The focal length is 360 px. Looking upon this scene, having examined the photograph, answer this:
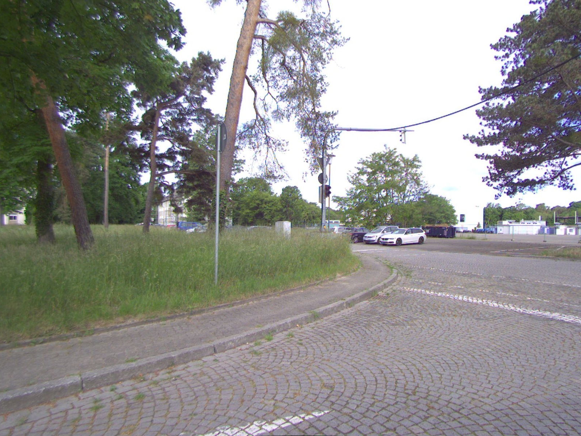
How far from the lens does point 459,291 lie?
8.30 m

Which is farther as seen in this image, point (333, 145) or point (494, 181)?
point (494, 181)

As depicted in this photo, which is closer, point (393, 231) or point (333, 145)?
point (333, 145)

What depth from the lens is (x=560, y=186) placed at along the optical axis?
2857 cm

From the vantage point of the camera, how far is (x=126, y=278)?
6.88 metres

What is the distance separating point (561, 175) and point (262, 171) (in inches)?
1000

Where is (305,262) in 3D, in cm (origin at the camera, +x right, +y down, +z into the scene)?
(41, 115, 959)

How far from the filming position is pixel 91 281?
578 cm

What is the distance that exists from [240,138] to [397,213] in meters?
27.5

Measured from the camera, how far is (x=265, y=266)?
26.9 ft

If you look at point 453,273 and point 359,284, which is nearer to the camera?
point 359,284

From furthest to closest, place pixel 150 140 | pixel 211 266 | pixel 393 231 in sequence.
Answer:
1. pixel 393 231
2. pixel 150 140
3. pixel 211 266

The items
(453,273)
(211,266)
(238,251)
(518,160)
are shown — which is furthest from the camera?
(518,160)

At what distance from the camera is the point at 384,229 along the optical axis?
32.4m

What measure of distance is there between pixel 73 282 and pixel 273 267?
14.2 feet

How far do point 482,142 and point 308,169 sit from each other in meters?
14.1

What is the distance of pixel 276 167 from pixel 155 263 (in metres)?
8.72

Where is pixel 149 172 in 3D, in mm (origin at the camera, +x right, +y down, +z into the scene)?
(-10637, -3272, 27313)

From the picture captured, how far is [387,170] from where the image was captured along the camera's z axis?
3973 centimetres

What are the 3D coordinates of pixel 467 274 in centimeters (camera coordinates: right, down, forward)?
(580, 179, 1157)

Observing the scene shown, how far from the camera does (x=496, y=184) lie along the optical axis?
2725 centimetres

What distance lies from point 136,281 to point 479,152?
21895mm

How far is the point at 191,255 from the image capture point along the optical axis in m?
7.77
